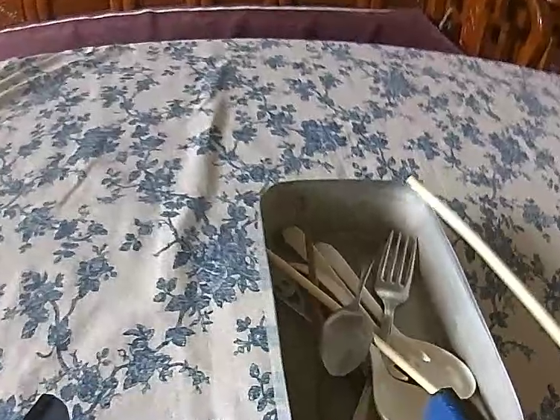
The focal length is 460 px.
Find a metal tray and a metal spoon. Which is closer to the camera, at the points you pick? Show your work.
Metal tray: pixel (486, 360), depth ≈ 23.0 cm
Metal spoon: pixel (341, 336), depth ≈ 25.8 cm
Comparison: 23.0 < 25.8
Answer: metal tray
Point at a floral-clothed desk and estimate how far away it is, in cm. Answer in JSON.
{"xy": [100, 285], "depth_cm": 31.6}
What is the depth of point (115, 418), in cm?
25.1
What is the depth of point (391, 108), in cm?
50.0
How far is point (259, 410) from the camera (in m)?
0.257
